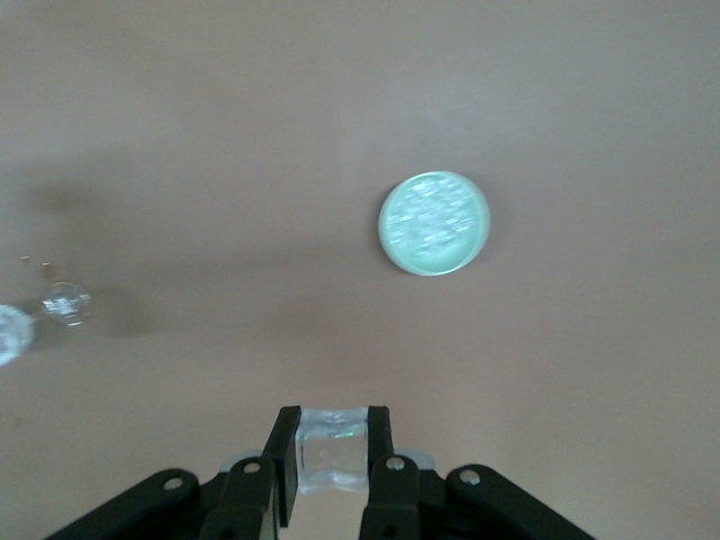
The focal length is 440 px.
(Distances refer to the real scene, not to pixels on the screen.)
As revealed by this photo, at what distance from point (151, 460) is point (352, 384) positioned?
363mm

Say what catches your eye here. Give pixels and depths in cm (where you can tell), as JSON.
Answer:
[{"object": "clear ice cube", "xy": [333, 450]}, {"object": "bowl", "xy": [434, 221], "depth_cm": 58.9}]

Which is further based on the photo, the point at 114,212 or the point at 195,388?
the point at 195,388

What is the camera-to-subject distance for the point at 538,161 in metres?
0.593

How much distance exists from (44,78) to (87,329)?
0.361 meters

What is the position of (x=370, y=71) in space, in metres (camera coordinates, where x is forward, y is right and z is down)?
(0.574, 0.011, -0.265)

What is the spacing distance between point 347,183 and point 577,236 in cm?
33.4

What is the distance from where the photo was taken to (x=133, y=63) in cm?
58.1

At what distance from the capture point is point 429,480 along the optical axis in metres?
0.117

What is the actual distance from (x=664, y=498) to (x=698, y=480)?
2.31 inches

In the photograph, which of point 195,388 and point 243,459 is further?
point 195,388

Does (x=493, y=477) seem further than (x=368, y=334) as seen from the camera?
No

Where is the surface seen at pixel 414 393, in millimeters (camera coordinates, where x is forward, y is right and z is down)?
(671, 80, 187)

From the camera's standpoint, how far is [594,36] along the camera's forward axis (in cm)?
55.7

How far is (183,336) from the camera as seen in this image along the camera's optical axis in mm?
663

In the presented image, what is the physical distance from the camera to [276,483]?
0.116 m

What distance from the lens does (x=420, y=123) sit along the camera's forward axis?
0.587 meters

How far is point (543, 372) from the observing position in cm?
65.8
